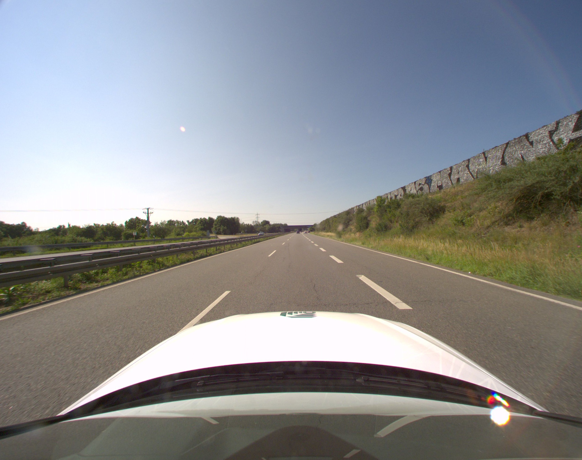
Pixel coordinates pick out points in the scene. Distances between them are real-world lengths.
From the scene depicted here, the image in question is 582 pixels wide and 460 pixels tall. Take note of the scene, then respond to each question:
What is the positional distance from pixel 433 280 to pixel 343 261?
4.63 meters

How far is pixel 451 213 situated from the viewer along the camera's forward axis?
16563mm

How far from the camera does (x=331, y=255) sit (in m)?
13.4

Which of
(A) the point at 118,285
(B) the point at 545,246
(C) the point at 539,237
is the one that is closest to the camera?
(A) the point at 118,285

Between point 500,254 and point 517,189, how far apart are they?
16.3ft

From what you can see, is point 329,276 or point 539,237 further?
point 539,237

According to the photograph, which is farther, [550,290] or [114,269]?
[114,269]

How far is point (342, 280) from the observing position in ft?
21.7

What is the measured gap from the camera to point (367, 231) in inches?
1246

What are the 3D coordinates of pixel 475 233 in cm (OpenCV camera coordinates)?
(1050, 29, 1266)

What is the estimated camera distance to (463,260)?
8518 mm

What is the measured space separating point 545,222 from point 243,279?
12.9 metres

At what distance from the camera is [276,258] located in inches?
487

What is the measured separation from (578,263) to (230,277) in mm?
9803

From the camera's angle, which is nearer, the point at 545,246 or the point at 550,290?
the point at 550,290

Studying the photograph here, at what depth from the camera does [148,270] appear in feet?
30.2

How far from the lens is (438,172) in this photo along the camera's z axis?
23198mm

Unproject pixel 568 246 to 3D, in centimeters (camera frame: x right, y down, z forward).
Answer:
(977, 61, 777)

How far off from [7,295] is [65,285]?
1.21m

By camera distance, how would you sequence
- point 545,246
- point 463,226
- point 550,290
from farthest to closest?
point 463,226 > point 545,246 > point 550,290

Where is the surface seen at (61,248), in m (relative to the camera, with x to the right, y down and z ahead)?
(-24.31, 2.08, 22.67)

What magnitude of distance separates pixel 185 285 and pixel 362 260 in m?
7.93

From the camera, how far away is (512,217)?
1153cm
